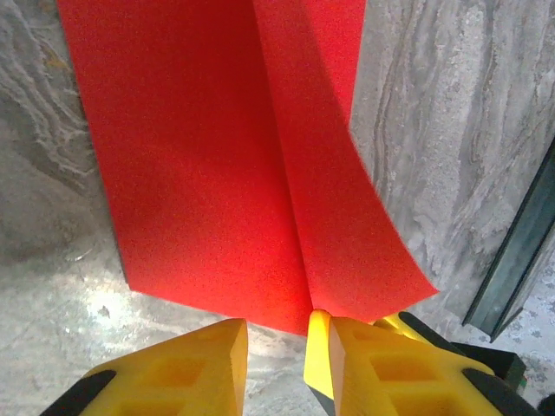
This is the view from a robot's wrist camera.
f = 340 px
> Say the depth of the red paper at column 208, row 156. I need it in inches.
4.0 inches
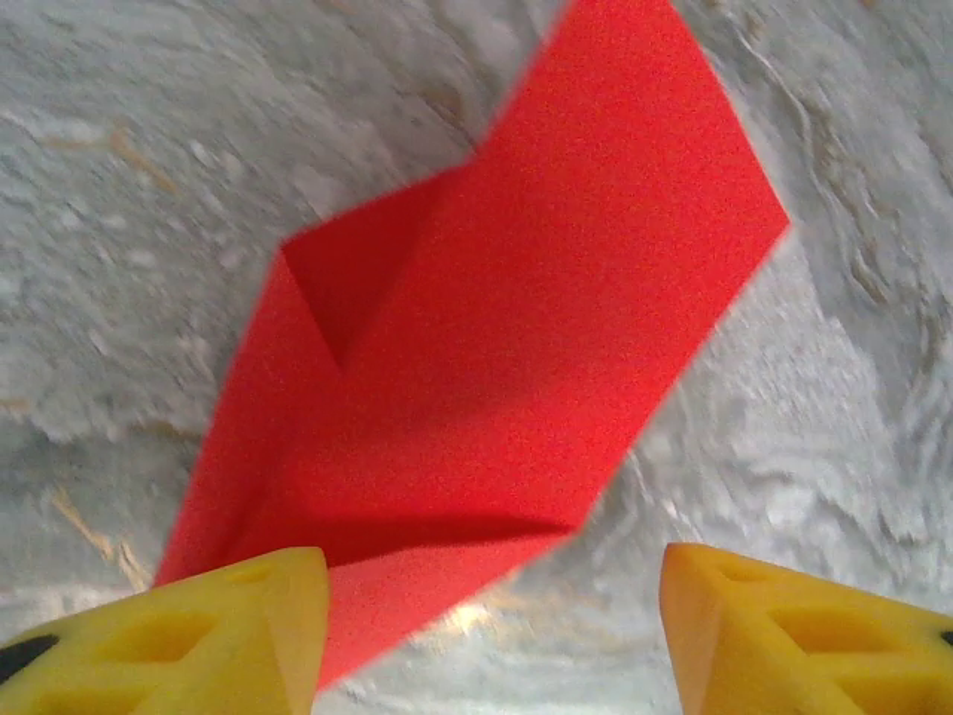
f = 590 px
> Say the depth of the paper at column 507, row 343. I need it in inches.
5.3 inches
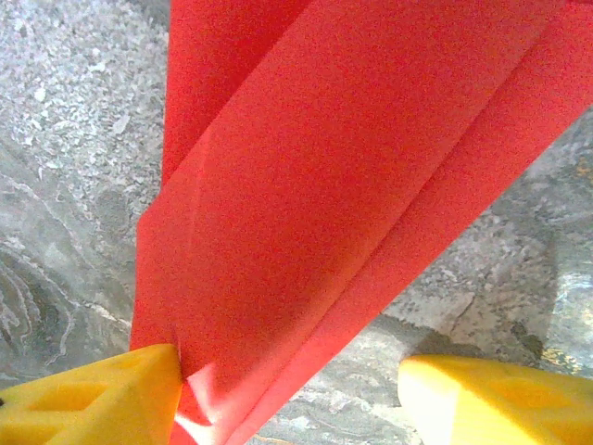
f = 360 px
> Say the depth of the paper plane at column 352, row 185. I need it in inches.
2.8 inches
